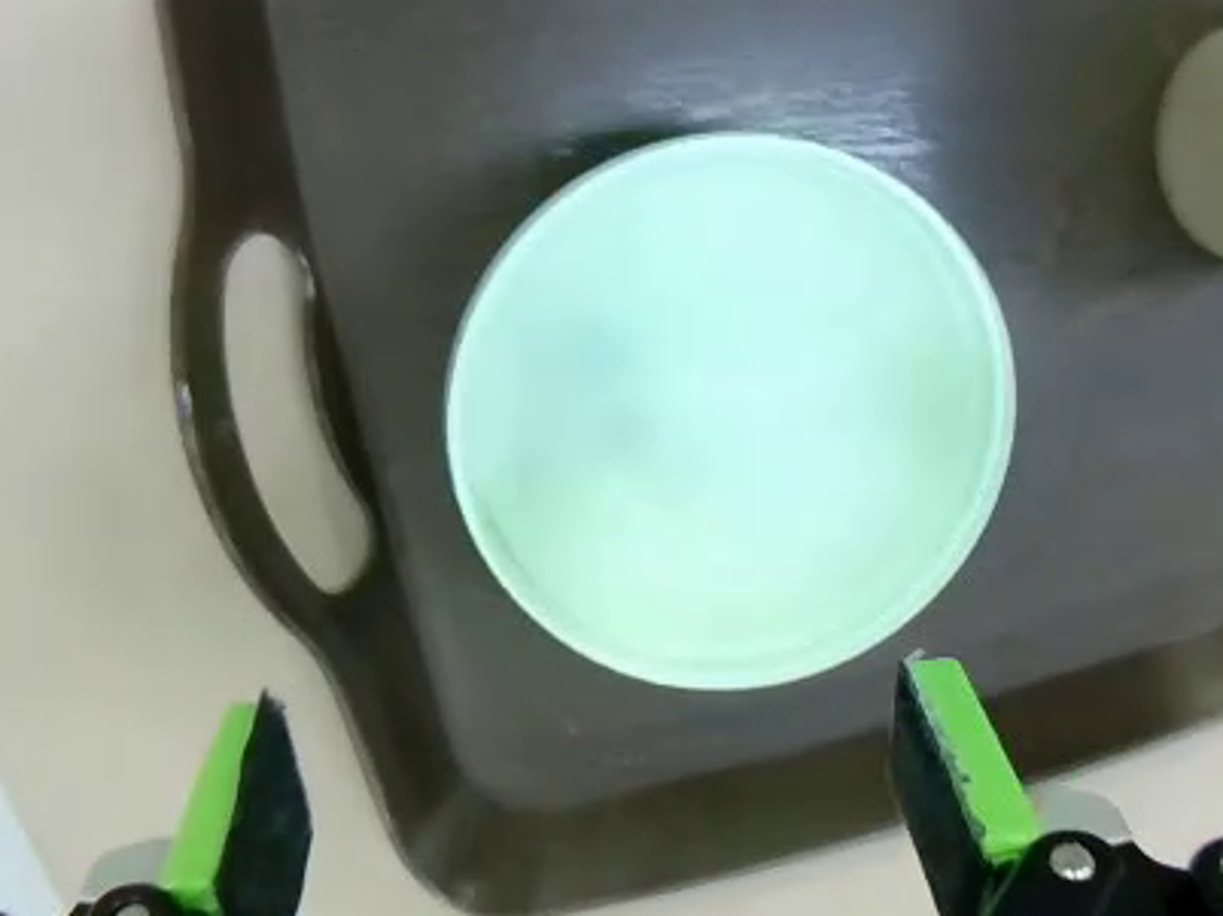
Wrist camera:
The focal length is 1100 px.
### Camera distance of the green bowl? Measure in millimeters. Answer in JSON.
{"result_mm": 262}

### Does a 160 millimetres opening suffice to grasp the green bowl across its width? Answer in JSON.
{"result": true}

